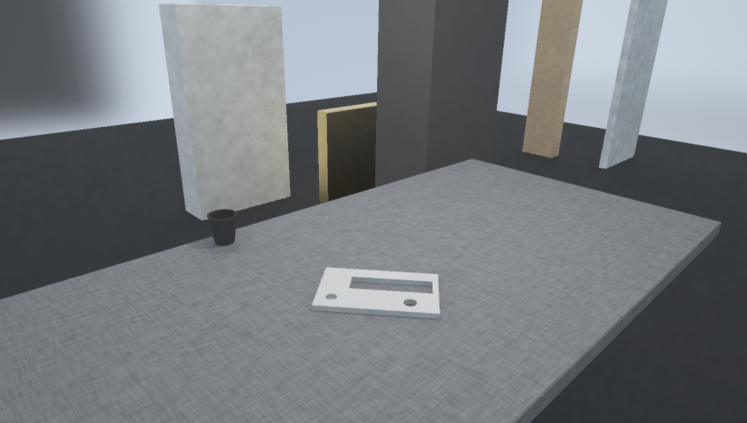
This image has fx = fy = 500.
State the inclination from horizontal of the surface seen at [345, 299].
0 degrees

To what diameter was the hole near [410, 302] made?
2.0 cm

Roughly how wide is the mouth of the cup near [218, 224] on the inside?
4.7 cm

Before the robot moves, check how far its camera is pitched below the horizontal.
22 degrees

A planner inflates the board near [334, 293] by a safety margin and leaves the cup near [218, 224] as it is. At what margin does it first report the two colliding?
20.5 cm

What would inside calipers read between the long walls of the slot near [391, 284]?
3.6 cm

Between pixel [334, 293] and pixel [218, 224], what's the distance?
27.7 cm

